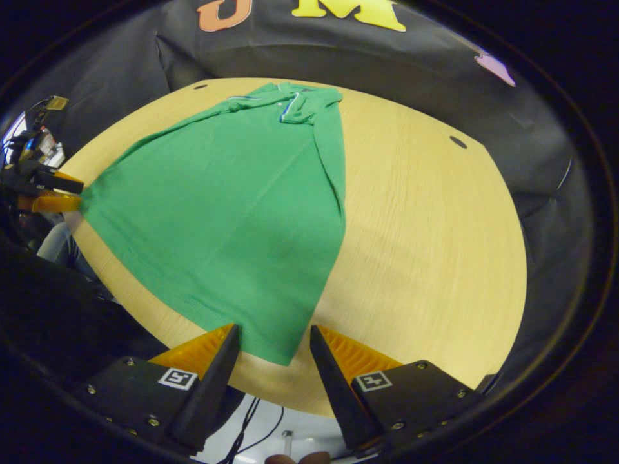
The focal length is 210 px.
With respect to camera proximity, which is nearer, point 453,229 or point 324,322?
point 324,322

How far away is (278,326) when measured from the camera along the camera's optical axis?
0.144 meters

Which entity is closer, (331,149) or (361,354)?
(361,354)

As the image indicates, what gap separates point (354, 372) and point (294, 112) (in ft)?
1.355

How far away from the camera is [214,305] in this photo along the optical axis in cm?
14.4

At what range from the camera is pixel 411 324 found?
15.4 centimetres

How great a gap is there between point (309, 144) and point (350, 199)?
0.120 m

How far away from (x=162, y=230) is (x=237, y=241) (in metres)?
0.086

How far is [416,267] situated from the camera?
185mm

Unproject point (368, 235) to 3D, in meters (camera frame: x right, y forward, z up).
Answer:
(0.059, 0.199, -0.004)

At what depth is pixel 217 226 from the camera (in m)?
0.184

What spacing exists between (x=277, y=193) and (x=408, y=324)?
0.196 m

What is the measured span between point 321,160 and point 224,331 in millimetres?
237

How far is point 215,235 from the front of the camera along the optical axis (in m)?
0.178

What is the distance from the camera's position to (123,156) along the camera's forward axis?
23.1cm

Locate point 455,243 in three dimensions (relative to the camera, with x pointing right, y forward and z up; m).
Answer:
(0.183, 0.209, -0.014)

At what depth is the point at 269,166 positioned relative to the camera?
236mm

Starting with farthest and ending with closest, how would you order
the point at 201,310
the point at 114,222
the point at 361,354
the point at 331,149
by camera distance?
the point at 331,149 → the point at 114,222 → the point at 201,310 → the point at 361,354

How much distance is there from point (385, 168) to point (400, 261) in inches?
6.00

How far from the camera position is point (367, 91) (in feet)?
1.620

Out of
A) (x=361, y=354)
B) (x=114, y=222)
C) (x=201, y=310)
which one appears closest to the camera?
(x=361, y=354)

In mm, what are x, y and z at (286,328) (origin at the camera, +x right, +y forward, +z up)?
(-16, 144, -85)
